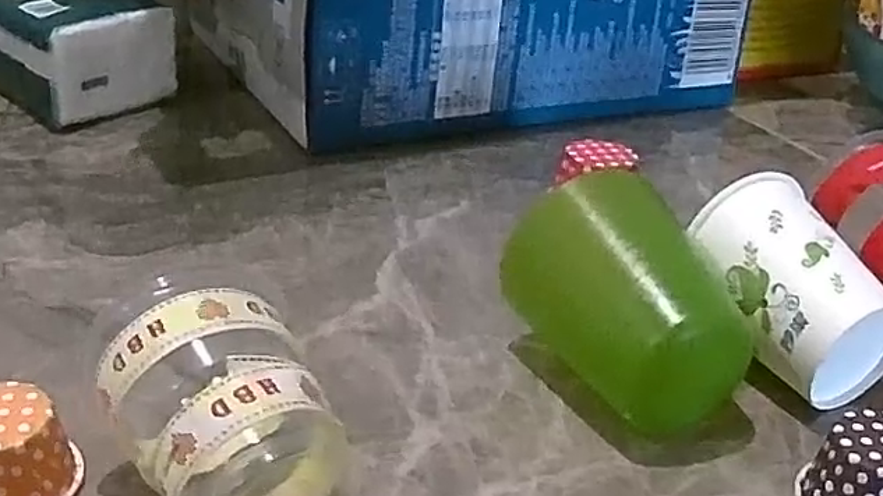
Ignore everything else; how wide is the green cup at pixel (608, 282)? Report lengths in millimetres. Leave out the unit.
62
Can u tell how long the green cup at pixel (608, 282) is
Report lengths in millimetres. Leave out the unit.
100
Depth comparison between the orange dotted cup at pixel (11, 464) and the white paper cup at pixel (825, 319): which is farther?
white paper cup
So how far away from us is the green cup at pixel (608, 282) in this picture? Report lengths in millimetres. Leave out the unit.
365
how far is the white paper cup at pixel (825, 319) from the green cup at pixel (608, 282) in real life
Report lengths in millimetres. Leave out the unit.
83
